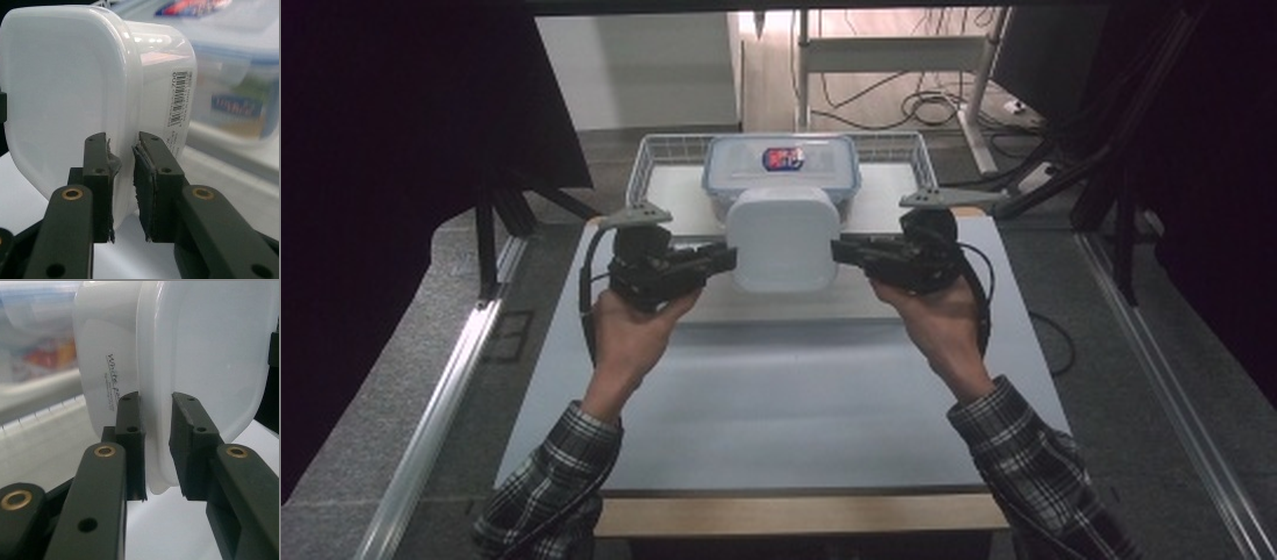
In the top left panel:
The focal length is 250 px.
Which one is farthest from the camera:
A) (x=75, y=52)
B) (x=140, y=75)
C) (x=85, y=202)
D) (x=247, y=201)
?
(x=247, y=201)

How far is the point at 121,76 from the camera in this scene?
9.7 cm

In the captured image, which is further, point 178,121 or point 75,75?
point 178,121

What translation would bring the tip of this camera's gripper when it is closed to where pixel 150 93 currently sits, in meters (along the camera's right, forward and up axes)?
(0.014, 0.002, 0.027)

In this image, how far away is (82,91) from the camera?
12.9 cm

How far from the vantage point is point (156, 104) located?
0.123 metres

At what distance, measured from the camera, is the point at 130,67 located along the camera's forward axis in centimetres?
9.7

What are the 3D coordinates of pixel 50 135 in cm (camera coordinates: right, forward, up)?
(-6.1, 16.6, 0.3)

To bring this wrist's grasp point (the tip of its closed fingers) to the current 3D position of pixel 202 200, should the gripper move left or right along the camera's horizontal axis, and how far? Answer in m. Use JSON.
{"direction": "right", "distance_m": 0.025}

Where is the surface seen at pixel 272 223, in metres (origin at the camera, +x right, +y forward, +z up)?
(0.162, 0.340, -0.104)

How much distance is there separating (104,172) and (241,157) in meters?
0.390

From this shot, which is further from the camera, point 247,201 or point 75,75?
point 247,201

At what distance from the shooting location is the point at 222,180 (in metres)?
0.396

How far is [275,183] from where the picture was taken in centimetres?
38.6

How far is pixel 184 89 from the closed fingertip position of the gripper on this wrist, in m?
0.055

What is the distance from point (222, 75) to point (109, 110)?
8.4 cm

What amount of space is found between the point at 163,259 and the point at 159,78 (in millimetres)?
283

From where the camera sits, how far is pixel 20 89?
17.2 centimetres

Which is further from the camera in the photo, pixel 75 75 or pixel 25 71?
pixel 25 71

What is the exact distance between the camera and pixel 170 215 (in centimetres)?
7.8

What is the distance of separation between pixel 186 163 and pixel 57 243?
389 mm

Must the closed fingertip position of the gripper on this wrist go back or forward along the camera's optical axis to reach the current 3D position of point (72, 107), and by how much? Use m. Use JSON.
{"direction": "forward", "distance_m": 0.031}

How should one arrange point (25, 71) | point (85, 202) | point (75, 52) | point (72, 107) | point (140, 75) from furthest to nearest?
point (25, 71), point (72, 107), point (75, 52), point (140, 75), point (85, 202)

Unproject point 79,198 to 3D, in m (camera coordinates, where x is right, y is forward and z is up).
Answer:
(-0.016, 0.065, -0.016)

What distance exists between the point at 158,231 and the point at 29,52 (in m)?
0.139

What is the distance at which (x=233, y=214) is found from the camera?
0.214ft

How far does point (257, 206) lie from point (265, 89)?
25.1 cm
